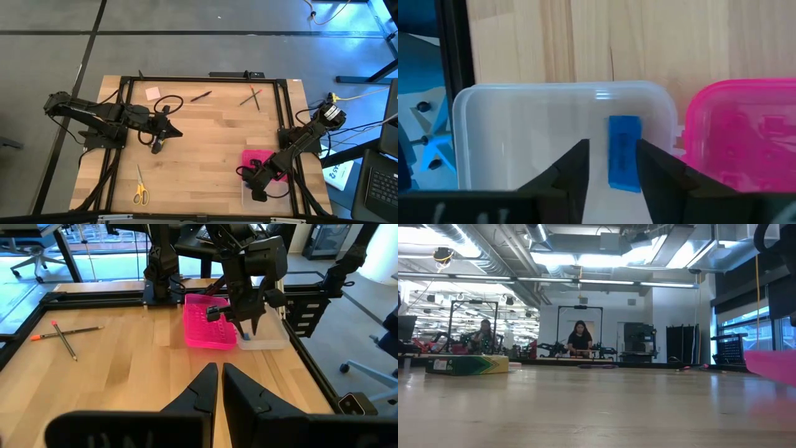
<question>How far away does the tiny blue eraser at pixel <623, 152> sit from the point where this was shot?
[a] 6.9 centimeters
[b] 20.3 centimeters
[c] 11.8 centimeters
[d] 35.0 centimeters</question>
<answer>c</answer>
<question>distance camera the surface at <583, 163>
[a] 7.7 centimeters
[b] 3.8 centimeters</question>
<answer>a</answer>
<question>What's the distance between the tiny blue eraser at pixel <623, 152> and the surface at <647, 119>?
[a] 2.7 centimeters
[b] 0.7 centimeters
[c] 0.4 centimeters
[d] 1.4 centimeters</question>
<answer>a</answer>
<question>Nearer to camera: the surface at <763, 112>, or the surface at <577, 59>?
[a] the surface at <763, 112>
[b] the surface at <577, 59></question>
<answer>a</answer>
